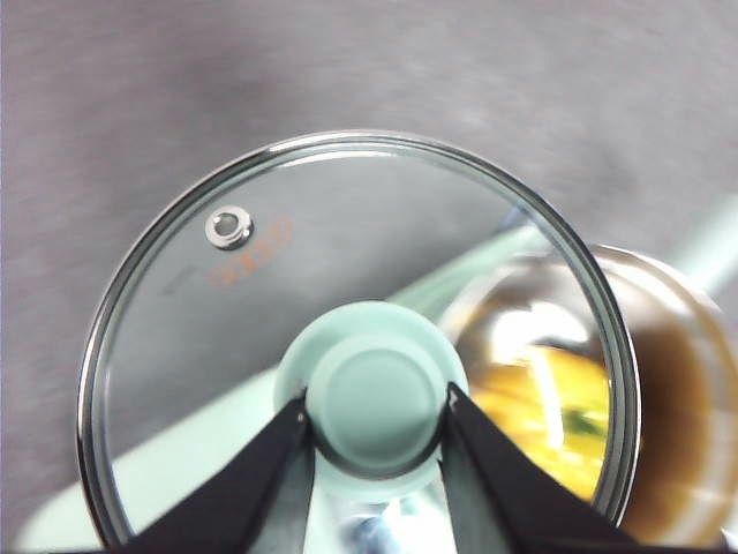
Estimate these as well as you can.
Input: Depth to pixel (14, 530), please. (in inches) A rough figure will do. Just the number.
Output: 12
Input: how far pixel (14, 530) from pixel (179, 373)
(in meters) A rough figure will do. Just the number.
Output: 0.13
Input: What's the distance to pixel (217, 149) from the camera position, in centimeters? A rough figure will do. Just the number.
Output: 38
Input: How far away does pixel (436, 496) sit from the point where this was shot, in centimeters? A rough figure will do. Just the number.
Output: 18
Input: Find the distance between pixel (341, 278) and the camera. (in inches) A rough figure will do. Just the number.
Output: 14
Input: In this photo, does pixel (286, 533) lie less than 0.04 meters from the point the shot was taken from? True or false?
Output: false
